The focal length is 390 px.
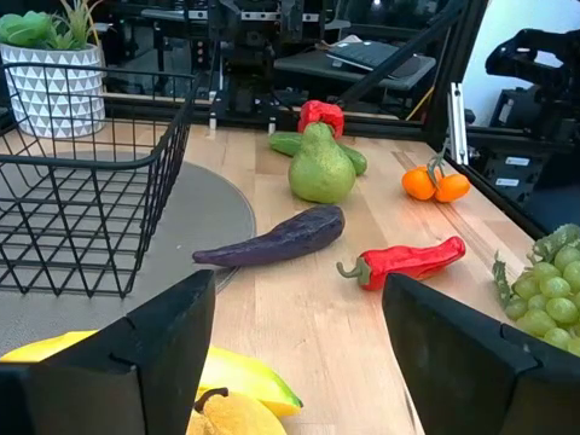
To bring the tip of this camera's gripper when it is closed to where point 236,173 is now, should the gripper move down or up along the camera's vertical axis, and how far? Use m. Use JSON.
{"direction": "up", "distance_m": 0.083}

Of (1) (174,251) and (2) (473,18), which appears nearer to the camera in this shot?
(1) (174,251)

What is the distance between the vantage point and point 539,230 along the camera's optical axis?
495 millimetres

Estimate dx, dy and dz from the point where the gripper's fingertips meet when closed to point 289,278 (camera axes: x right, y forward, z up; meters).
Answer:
(-0.004, 0.261, -0.038)

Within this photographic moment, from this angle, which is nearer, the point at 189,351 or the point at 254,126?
the point at 189,351

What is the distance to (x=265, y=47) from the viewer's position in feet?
1.896

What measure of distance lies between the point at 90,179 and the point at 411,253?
0.399 m

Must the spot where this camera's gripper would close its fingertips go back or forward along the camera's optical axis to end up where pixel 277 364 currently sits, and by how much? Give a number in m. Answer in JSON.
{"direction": "forward", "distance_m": 0.169}

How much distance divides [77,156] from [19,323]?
35.2 centimetres

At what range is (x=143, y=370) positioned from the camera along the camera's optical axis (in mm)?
59

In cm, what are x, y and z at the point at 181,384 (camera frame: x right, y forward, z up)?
(-2.2, 7.7, -3.4)

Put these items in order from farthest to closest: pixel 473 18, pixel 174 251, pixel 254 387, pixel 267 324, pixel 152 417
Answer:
pixel 473 18, pixel 174 251, pixel 267 324, pixel 254 387, pixel 152 417

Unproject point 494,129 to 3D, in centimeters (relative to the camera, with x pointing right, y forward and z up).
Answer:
(41.1, 81.2, 17.6)

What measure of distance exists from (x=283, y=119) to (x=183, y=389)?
691 mm

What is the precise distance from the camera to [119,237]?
39.2 cm

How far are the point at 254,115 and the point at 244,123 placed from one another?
0.024 meters

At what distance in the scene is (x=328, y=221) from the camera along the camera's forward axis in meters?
0.414

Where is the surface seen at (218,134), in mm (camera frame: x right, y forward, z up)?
(-129, 689, 147)

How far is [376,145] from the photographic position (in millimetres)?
717

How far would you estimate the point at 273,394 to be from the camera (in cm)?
22.7

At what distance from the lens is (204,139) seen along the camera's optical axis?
2.171 ft

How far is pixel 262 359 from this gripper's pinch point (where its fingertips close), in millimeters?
192

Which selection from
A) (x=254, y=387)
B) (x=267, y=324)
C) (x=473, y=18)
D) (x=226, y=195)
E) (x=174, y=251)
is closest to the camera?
(x=254, y=387)

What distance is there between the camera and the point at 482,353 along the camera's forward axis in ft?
0.212

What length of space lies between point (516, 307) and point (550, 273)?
0.126 feet
